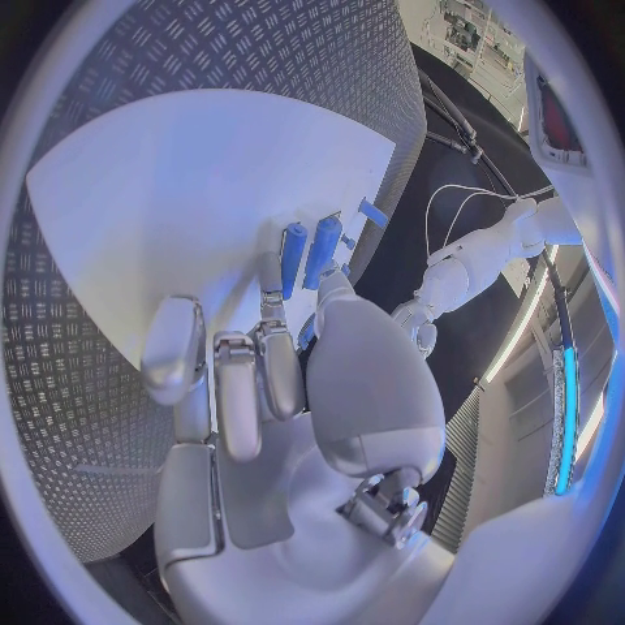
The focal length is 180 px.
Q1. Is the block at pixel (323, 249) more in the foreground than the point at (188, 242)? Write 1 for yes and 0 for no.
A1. 0

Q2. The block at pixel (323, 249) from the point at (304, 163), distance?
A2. ~6.0cm

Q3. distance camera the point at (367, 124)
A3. It's about 13.8cm away.

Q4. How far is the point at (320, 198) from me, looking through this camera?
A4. Its depth is about 14.9cm.

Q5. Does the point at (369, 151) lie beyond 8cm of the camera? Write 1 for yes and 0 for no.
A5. 1

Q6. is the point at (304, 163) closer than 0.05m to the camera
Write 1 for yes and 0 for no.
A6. 0

